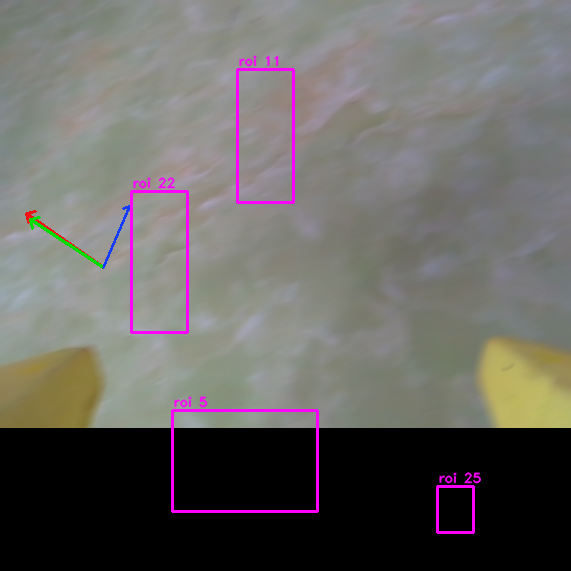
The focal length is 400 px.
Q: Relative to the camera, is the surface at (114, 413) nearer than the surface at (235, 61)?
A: Yes
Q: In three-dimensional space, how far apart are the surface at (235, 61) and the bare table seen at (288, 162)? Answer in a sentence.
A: The surface at (235, 61) and the bare table seen at (288, 162) are 10.0cm apart.
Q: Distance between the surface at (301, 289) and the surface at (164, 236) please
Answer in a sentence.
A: Between the surface at (301, 289) and the surface at (164, 236), the distance is 10.7cm.
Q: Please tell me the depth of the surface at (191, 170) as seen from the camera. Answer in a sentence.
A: In this image, the depth of the surface at (191, 170) is roughly 29.4cm.
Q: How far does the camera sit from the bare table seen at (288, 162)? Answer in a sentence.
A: The distance between the lens and the bare table seen at (288, 162) is 27.3cm.
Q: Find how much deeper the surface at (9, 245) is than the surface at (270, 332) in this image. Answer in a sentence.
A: Seen from the camera, the surface at (9, 245) lies further off than the surface at (270, 332) by about 7.9cm.
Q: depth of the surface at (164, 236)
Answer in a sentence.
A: In this image, the depth of the surface at (164, 236) is roughly 28.5cm.
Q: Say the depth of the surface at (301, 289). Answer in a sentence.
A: The camera's distance to the surface at (301, 289) comes out to 24.8cm.
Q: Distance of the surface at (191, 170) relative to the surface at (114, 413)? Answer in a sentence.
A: Taking depth into account, the surface at (114, 413) and the surface at (191, 170) are 17.0cm apart.
